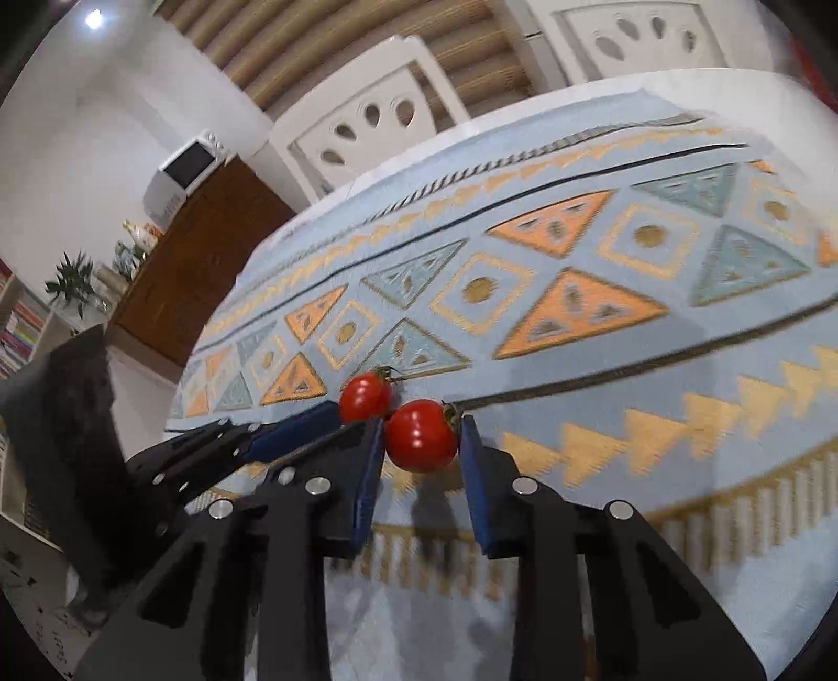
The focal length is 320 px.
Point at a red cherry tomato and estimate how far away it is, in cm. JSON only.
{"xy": [420, 438], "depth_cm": 11.5}
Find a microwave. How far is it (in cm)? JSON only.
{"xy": [182, 173], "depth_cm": 108.1}
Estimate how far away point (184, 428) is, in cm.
32.7
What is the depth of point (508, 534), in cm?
6.6
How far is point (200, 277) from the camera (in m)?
1.139
